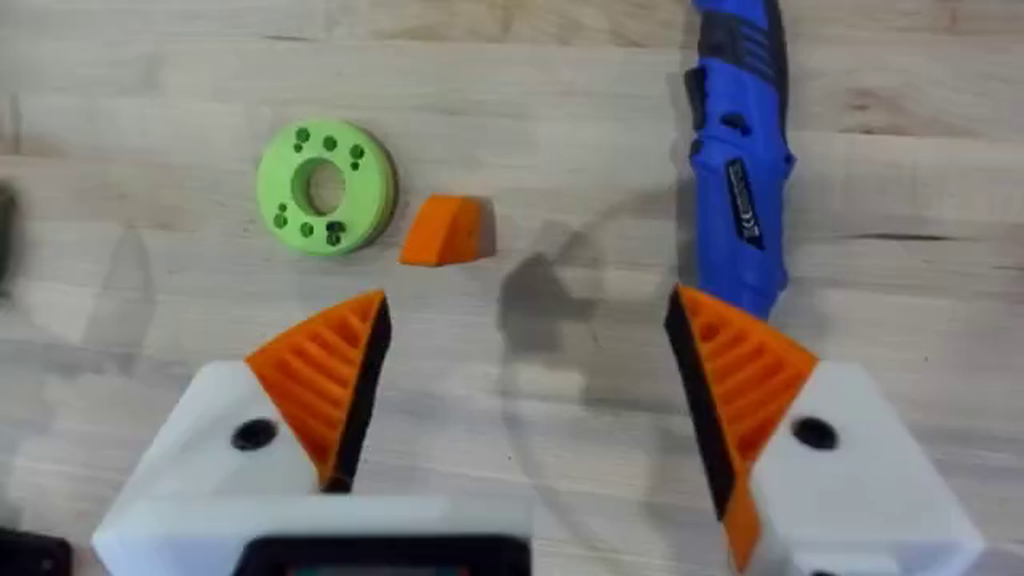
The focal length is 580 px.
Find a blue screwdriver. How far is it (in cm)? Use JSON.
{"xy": [740, 152], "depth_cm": 30.9}
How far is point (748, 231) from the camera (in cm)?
30.9
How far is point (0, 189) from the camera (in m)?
0.430
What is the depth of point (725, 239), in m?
0.312
